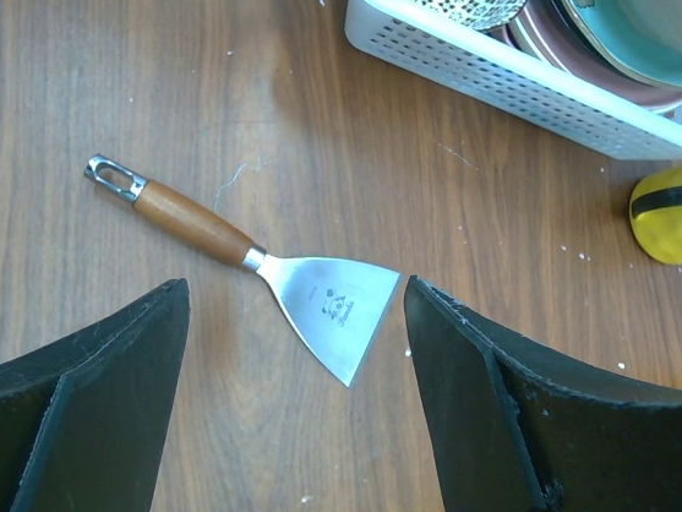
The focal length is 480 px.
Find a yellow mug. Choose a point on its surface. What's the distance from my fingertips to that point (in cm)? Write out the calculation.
Where the fingertips would meet: at (295, 289), depth ≈ 14.9 cm
Yellow mug: at (655, 199), depth ≈ 35.5 cm
Forward = object depth − fingertip depth = 35.5 − 14.9 = 20.6 cm
Right of the fingertips ≈ 26.7 cm
Down from the fingertips ≈ -4.2 cm
Total distance = √(forward² + right² + down²) = √(20.6² + 26.7² + (-4.2)²) = 34.0 cm
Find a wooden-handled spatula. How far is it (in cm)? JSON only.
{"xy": [334, 300], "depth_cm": 33.9}
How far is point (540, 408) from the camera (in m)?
0.07
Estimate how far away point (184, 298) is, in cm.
14.4
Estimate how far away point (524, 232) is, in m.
0.39
